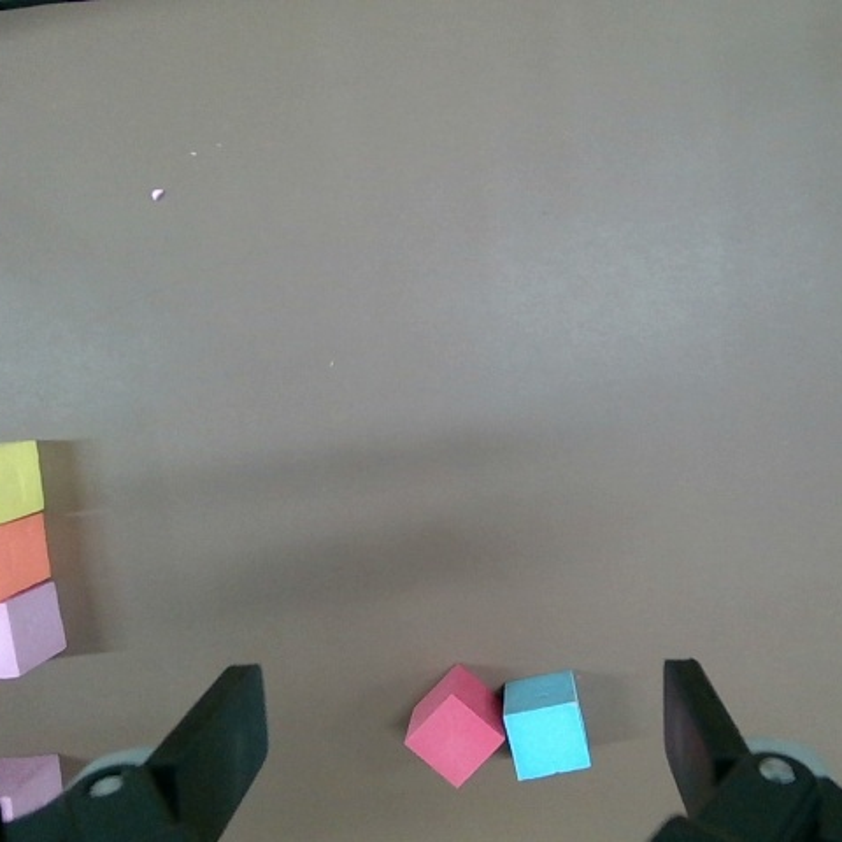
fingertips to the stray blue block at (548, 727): 44 cm
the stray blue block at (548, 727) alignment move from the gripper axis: right by 4 cm / down by 23 cm
